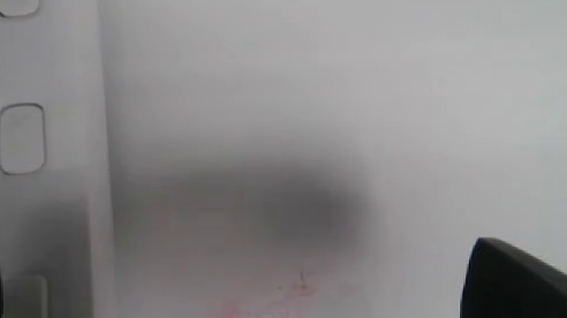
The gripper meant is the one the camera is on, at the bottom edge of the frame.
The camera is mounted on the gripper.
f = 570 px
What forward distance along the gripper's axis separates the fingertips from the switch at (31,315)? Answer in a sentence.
Moving straight along its axis, the tool tip reaches the level of the switch at (31,315) after 1.0 cm.
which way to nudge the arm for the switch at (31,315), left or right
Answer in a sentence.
From the hand's current position, the switch at (31,315) is to the left.
